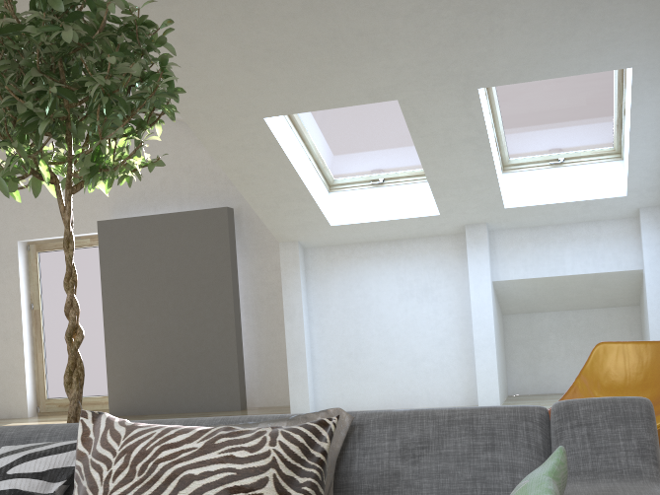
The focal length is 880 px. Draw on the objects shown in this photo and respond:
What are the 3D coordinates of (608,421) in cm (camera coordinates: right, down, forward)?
(56, 35, 173)

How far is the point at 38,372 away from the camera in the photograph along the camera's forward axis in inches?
424

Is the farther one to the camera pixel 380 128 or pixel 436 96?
pixel 380 128

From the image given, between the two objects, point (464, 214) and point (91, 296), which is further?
point (91, 296)

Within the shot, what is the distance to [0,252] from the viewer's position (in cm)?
1080

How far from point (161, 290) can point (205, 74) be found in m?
4.04

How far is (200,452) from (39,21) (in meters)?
1.29

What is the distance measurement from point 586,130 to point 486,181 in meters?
0.93

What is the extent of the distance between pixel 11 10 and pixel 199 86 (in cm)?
409

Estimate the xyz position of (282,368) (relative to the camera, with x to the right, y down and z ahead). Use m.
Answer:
(-0.53, 1.35, 9.71)

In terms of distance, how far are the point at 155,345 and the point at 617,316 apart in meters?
4.98

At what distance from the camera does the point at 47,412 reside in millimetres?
10708

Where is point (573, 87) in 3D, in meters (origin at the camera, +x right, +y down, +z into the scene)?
(1.91, -1.25, 6.92)

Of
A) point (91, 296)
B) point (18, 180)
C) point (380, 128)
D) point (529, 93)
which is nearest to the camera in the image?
point (18, 180)

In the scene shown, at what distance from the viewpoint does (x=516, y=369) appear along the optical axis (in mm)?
9013

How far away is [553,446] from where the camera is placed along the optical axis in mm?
1745

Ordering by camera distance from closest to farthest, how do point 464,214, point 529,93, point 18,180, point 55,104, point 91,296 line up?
1. point 55,104
2. point 18,180
3. point 529,93
4. point 464,214
5. point 91,296

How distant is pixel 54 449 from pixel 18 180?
894 mm

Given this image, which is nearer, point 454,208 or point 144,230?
point 454,208

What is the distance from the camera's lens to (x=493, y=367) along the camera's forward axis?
809cm

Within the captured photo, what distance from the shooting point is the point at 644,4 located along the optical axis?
5495 millimetres

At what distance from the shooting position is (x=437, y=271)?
846 cm

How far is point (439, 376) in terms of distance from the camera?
8.38 m
